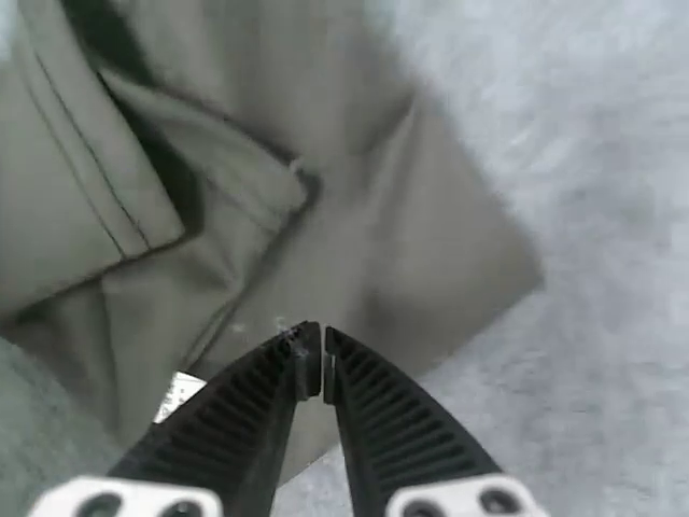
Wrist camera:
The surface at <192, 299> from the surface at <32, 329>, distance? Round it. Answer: Around 0.06 m, point to point.
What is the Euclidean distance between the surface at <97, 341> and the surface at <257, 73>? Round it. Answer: 0.11 m or so.
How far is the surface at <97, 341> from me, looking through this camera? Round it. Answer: Depth: 0.18 m.
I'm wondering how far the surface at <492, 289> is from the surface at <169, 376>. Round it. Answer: 0.12 m
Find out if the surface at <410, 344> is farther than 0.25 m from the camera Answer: no
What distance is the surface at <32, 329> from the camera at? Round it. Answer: Roughly 0.17 m from the viewpoint.
